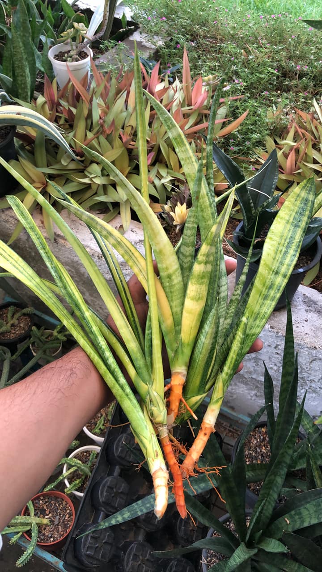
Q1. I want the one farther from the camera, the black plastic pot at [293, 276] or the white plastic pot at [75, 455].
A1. white plastic pot

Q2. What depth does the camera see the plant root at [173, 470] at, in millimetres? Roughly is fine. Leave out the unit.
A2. 549

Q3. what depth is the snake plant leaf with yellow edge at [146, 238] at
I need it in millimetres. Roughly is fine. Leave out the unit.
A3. 601

